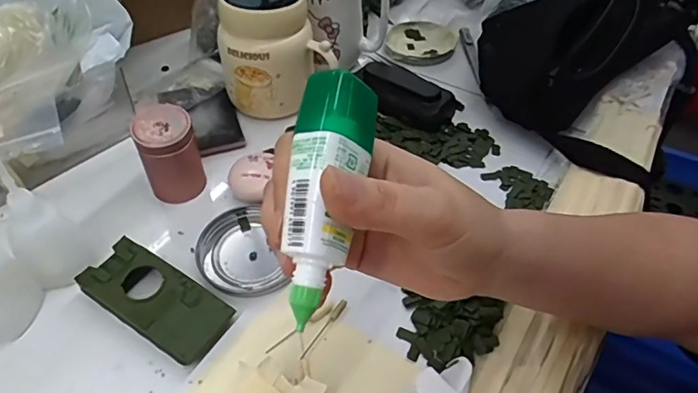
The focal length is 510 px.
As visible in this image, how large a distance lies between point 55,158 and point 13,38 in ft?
0.362

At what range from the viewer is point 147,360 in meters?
0.329

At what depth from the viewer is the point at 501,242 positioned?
238 mm

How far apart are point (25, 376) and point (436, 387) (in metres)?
0.259

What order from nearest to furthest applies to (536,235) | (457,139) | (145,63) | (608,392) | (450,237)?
(450,237) < (536,235) < (457,139) < (145,63) < (608,392)

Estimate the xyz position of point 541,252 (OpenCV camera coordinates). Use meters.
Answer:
(0.096, 0.028, 0.260)

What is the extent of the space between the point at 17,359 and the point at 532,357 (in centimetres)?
33.2

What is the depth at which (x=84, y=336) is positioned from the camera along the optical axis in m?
0.338

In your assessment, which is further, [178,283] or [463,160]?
[463,160]

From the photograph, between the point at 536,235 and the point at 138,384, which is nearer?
the point at 536,235

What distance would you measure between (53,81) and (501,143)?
383mm

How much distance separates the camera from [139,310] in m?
0.337

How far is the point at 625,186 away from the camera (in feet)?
1.430

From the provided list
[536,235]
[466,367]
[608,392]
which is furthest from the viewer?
[608,392]

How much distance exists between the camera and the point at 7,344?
0.334 meters

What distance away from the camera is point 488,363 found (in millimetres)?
328

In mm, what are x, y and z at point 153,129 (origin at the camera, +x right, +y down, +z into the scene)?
(-147, -50, 380)

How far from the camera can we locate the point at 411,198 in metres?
0.197

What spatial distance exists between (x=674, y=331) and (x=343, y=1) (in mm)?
378

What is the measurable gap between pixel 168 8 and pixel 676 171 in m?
0.799

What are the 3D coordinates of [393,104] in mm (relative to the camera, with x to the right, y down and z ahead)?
(43, -88, 488)

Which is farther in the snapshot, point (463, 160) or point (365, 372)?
point (463, 160)

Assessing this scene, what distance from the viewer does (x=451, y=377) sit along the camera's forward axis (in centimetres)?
31.9
